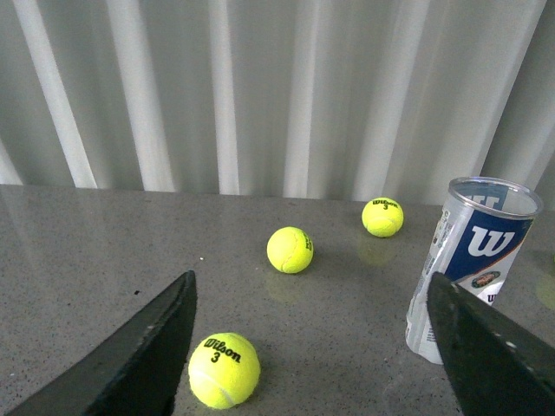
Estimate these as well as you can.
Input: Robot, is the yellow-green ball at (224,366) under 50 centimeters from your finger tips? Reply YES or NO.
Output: YES
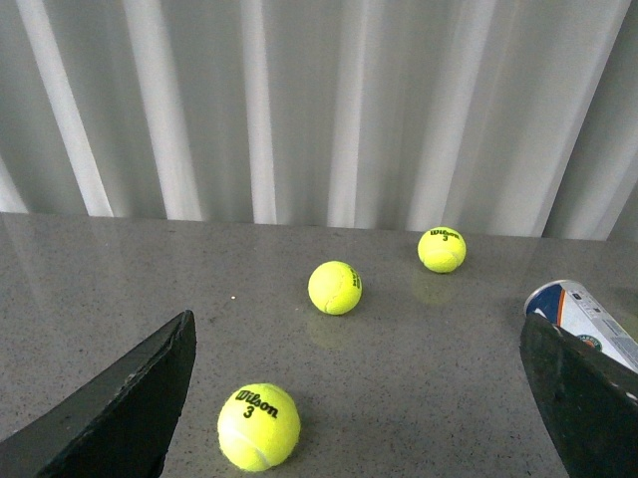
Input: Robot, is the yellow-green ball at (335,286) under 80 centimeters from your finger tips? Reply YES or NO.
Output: YES
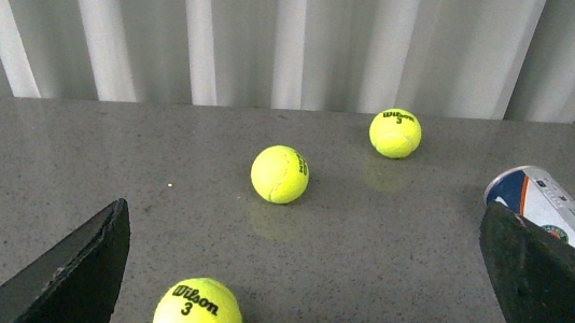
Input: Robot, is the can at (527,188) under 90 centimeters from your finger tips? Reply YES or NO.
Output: YES
